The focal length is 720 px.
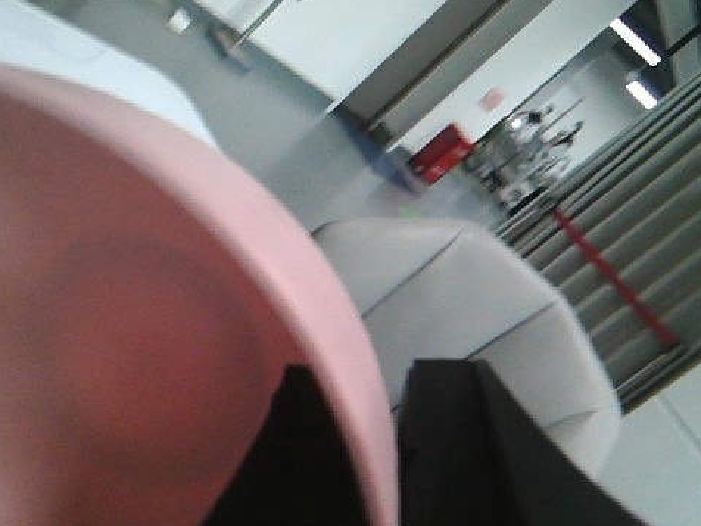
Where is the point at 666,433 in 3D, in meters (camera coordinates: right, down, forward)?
(1.152, 0.621, 2.644)

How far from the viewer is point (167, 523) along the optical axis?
0.489 ft

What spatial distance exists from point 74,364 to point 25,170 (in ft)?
0.15

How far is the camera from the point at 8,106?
0.11 meters

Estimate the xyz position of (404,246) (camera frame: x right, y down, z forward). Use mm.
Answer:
(72, -22, 961)

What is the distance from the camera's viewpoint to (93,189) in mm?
127

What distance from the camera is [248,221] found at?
0.291 feet

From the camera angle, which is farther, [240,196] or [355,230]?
[355,230]

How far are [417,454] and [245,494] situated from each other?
0.84 inches

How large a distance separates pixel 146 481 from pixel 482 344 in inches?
33.41

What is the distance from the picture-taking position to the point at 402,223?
0.98 metres

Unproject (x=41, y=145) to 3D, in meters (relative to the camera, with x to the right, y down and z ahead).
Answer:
(-0.049, -0.019, 0.117)

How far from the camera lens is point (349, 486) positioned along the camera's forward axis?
82 mm

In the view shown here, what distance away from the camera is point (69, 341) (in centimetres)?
15.1

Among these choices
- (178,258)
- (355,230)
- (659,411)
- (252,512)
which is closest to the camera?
(252,512)

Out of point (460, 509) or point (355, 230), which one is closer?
point (460, 509)

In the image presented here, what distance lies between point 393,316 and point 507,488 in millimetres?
899

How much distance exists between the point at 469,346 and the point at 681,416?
6.581 feet

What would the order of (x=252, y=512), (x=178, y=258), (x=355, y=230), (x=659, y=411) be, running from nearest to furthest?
(x=252, y=512) < (x=178, y=258) < (x=355, y=230) < (x=659, y=411)

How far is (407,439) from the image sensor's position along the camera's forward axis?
92mm

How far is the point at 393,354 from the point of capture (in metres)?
0.98

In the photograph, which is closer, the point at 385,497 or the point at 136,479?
the point at 385,497

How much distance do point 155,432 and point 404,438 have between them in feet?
0.25
